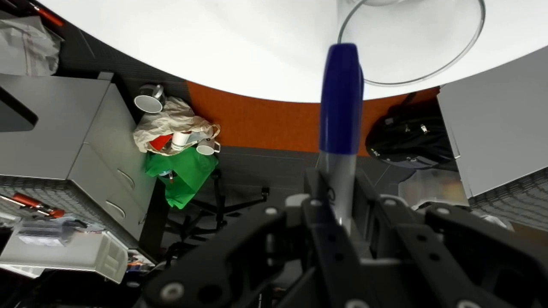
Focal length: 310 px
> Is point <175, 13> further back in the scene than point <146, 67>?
no
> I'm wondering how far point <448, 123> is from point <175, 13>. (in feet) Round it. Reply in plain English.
The segment joining point <175, 13> and point <448, 123> has a length of 4 ft.
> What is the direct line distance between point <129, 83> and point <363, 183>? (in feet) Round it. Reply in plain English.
In the real scene, point <129, 83> and point <363, 183> are separated by 5 ft, point to point.
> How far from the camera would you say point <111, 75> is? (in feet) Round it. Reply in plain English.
Point <111, 75> has a depth from the camera of 5 ft.
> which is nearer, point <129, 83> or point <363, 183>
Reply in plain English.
Of point <129, 83> and point <363, 183>, the one in front from the camera's view is point <363, 183>.
